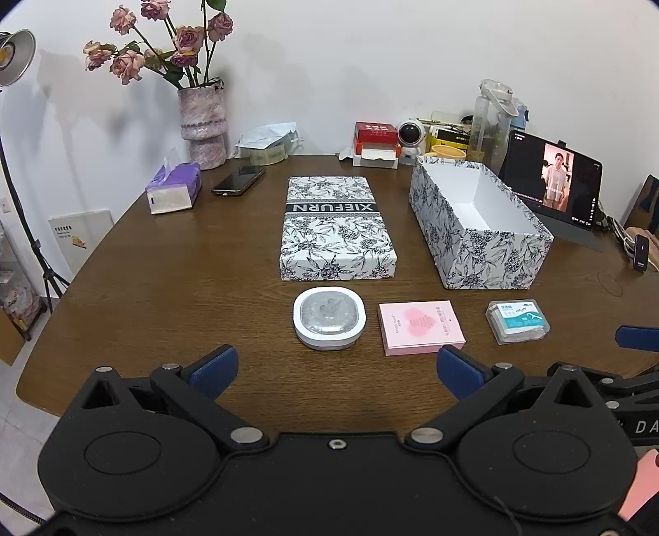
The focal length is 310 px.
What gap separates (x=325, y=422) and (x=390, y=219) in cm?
39.2

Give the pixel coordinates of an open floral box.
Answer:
(478, 225)

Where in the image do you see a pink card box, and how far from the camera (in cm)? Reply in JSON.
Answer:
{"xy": [421, 327], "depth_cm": 33.8}

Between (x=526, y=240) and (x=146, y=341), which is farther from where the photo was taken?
(x=526, y=240)

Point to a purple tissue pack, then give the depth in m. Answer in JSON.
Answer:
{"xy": [173, 188], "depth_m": 0.530}

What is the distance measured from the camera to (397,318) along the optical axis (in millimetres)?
349

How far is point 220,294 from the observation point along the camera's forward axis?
390 millimetres

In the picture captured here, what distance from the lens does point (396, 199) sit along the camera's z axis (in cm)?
61.8

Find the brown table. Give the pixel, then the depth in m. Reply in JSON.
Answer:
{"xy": [173, 289], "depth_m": 0.394}

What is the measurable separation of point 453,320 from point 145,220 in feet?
1.950

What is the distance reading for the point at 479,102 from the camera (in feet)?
2.057

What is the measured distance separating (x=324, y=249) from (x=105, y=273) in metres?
0.376

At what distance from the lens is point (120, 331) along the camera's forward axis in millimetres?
327

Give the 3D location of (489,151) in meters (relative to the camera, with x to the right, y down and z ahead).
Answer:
(0.400, -0.311, 0.691)

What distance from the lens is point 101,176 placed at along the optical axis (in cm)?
80.5

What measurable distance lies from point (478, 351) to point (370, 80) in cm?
72.1

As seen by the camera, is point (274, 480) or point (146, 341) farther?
point (146, 341)

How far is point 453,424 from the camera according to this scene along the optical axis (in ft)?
0.204

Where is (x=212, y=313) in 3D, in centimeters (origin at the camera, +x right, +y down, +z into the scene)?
(-15.8, 5.4, 36.5)

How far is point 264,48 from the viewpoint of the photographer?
0.635 meters

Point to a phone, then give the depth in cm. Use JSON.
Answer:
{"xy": [239, 180], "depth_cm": 65.1}

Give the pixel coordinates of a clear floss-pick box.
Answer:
(518, 320)

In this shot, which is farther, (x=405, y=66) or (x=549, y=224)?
(x=405, y=66)
